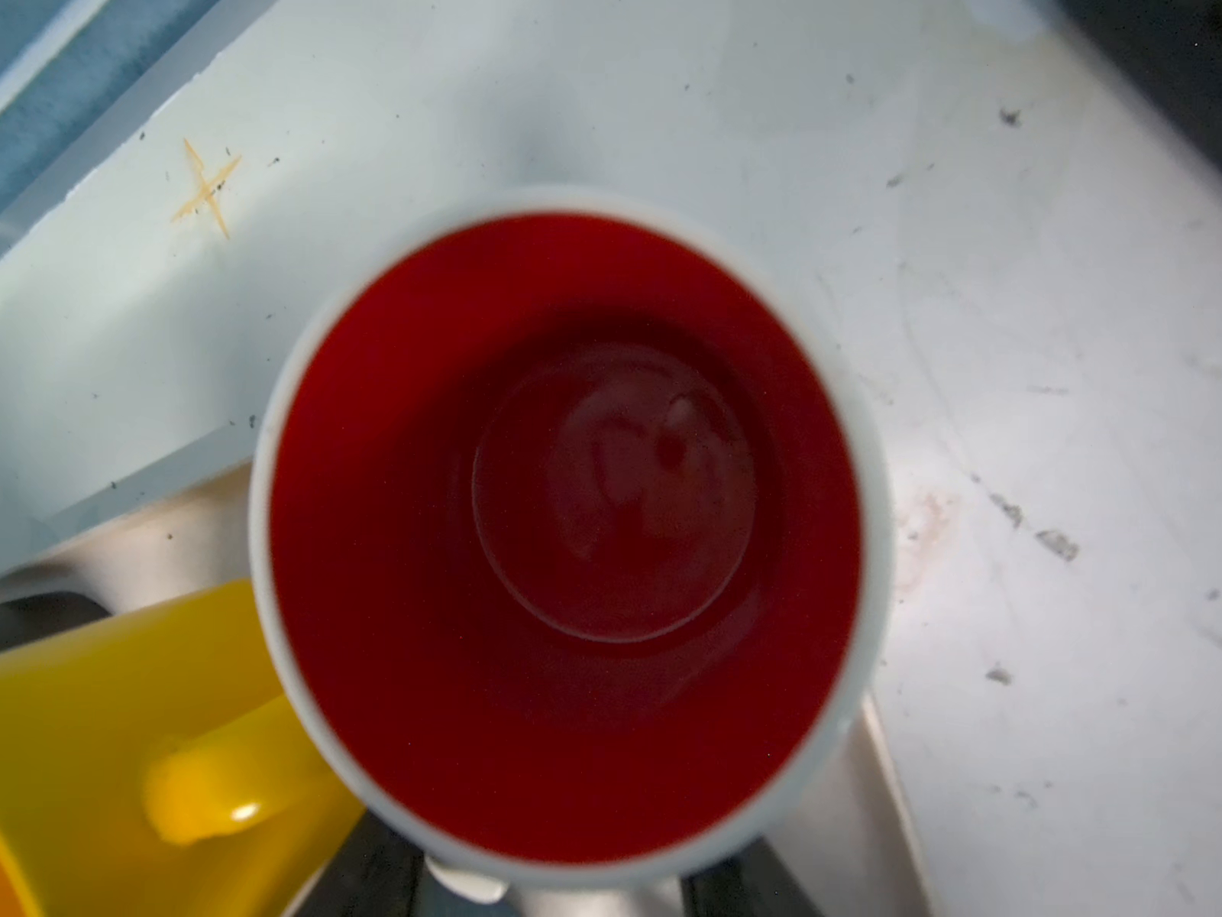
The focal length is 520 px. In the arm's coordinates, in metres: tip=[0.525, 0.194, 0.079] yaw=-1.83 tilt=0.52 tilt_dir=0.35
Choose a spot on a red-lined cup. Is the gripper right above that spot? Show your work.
Red-lined cup: pixel (574, 549)
Where the gripper would land: (538, 774)
Offset right in the image ~ -0.005 m, ignoring height (the point only appears right of the landing spot because of the viewpoint)
Offset up in the image ~ 0.031 m
Image right, in the arm's axes = (cos(yaw), sin(yaw)) = (cos(-1.83), sin(-1.83)) = (-0.256, -0.967)
Image up, in the arm's axes = (-sin(yaw), cos(yaw)) = (0.967, -0.256)
Move = offset right * image right + offset up * image up = -0.005 * (-0.256, -0.967) + 0.031 * (0.967, -0.256) = (0.031, -0.003) m
Goal = tip + move = (0.525, 0.194) + (0.031, -0.003) = (0.556, 0.191) m
Distance to move = sqrt(0.031**2 + (-0.003)**2) = 0.031 m
Lined up (within 0.02 m)? 0.031 >= 0.02, so no
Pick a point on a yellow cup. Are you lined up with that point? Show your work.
Yellow cup: pixel (14, 785)
Where the gripper would land: (538, 774)
Offset right in the image ~ -0.070 m
Offset up in the image ~ 0.008 m, ignoring height (the point only appears below the landing spot because of the viewpoint)
Image right, in the arm's axes = (cos(yaw), sin(yaw)) = (cos(-1.83), sin(-1.83)) = (-0.256, -0.967)
Image up, in the arm's axes = (-sin(yaw), cos(yaw)) = (0.967, -0.256)
Move = offset right * image right + offset up * image up = -0.070 * (-0.256, -0.967) + 0.008 * (0.967, -0.256) = (0.026, 0.066) m
Goal = tip + move = (0.525, 0.194) + (0.026, 0.066) = (0.551, 0.260) m
Distance to move = sqrt(0.026**2 + 0.066**2) = 0.071 m
Lined up (within 0.02 m)? 0.071 >= 0.02, so no
